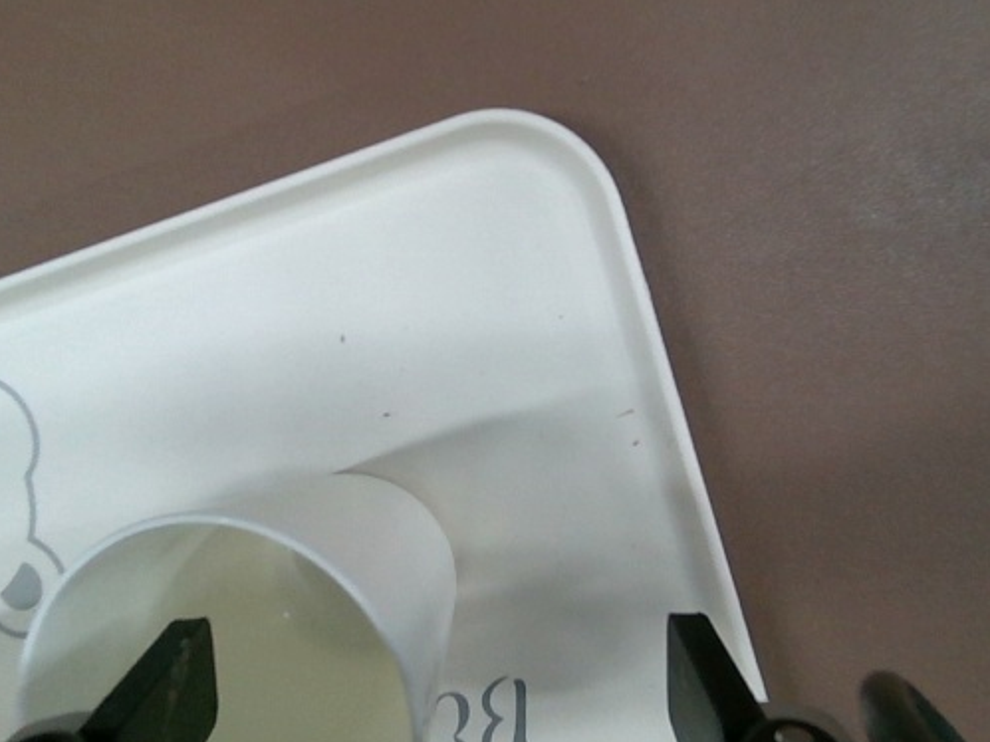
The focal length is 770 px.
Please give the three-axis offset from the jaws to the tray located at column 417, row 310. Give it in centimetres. left: 0.9; up: 6.4; forward: 5.4
